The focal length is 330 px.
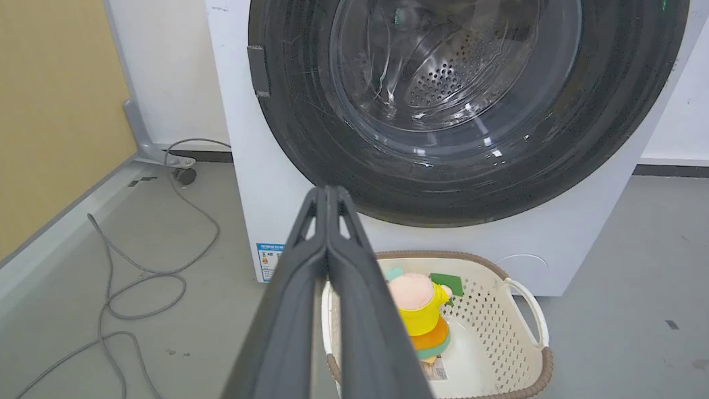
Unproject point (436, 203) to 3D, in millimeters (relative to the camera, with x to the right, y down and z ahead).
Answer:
(122, 6, 511)

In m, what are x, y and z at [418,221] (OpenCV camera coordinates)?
(0.099, 0.035, 0.529)

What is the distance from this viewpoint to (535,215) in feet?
1.835

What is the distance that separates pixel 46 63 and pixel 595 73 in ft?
3.506

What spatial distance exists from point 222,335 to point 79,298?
352mm

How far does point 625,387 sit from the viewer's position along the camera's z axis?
57.6 centimetres

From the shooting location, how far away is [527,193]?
0.490 metres

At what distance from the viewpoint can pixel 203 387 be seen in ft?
1.825

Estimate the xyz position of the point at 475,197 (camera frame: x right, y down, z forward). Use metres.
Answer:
(0.178, -0.003, 0.502)

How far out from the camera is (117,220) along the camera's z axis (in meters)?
0.895

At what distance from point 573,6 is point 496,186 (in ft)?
0.804

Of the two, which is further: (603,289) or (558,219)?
(603,289)

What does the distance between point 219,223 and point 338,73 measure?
0.607 meters

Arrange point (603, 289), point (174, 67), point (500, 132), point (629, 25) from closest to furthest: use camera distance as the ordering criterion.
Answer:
point (629, 25) < point (500, 132) < point (603, 289) < point (174, 67)

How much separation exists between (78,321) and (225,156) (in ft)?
2.068

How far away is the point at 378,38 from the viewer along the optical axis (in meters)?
0.438

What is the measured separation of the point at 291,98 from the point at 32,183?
0.724 m

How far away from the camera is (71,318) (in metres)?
0.647

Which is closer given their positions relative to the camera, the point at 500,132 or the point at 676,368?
the point at 500,132

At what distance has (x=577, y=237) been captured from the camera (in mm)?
587

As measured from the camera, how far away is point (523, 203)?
1.637 ft

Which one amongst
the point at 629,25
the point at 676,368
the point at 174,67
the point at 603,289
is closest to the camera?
the point at 629,25

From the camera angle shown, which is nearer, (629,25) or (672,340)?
(629,25)
